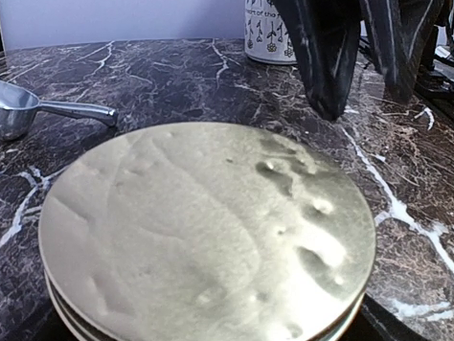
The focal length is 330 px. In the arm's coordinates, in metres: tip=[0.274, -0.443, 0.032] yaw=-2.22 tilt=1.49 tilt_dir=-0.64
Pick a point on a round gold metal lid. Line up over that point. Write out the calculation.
Round gold metal lid: pixel (198, 240)
Going straight down, the gripper lands at: (207, 307)
Error right in the picture: about -0.001 m
Error up in the picture: about -0.007 m (measured in the arm's xy plane; from this camera angle, the point appears above the landing spot)
Picture right, in the arm's axes = (cos(yaw), sin(yaw)) = (cos(-2.22), sin(-2.22)) = (-0.605, -0.797)
Picture up, in the arm's axes = (-sin(yaw), cos(yaw)) = (0.797, -0.605)
Move = error right * picture right + error up * picture up = -0.001 * (-0.605, -0.797) + (-0.007) * (0.797, -0.605) = (-0.005, 0.005) m
Target = tip + move = (0.274, -0.443) + (-0.005, 0.005) = (0.269, -0.438) m
Length of the move = sqrt((-0.005)^2 + 0.005^2) = 0.007 m
Already lined up (within 0.02 m)? 0.007 < 0.02, so yes
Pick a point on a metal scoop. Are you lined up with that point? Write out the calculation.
Metal scoop: pixel (2, 109)
Going straight down, the gripper lands at: (207, 307)
Error right in the picture: about -0.148 m
Error up in the picture: about 0.137 m
Picture right, in the arm's axes = (cos(yaw), sin(yaw)) = (cos(-2.22), sin(-2.22)) = (-0.605, -0.797)
Picture up, in the arm's axes = (-sin(yaw), cos(yaw)) = (0.797, -0.605)
Move = error right * picture right + error up * picture up = -0.148 * (-0.605, -0.797) + 0.137 * (0.797, -0.605) = (0.199, 0.035) m
Target = tip + move = (0.274, -0.443) + (0.199, 0.035) = (0.473, -0.408) m
Length of the move = sqrt(0.199^2 + 0.035^2) = 0.202 m
Lined up (within 0.02 m)? 0.202 >= 0.02, so no
